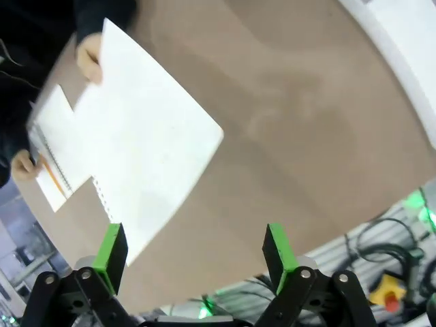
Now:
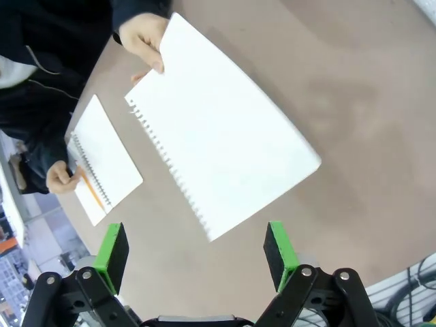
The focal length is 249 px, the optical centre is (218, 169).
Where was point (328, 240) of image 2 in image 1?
[268, 213]
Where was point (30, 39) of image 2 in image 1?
[4, 32]
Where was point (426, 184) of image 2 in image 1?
[352, 165]
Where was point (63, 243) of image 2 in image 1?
[18, 237]
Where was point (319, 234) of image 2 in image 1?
[259, 207]
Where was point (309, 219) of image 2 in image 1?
[250, 195]
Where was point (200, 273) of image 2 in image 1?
[157, 249]
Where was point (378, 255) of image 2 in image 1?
[313, 225]
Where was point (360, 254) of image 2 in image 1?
[296, 224]
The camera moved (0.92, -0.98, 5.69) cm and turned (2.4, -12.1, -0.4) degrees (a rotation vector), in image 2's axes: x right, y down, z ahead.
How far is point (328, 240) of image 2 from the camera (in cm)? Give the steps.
In image 1: (268, 213)
Lens distortion: too large to triangulate
Estimated depth: about 30.6 cm
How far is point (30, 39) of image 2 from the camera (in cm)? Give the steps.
In image 1: (4, 32)
Lens distortion: too large to triangulate
Estimated depth: about 32.7 cm
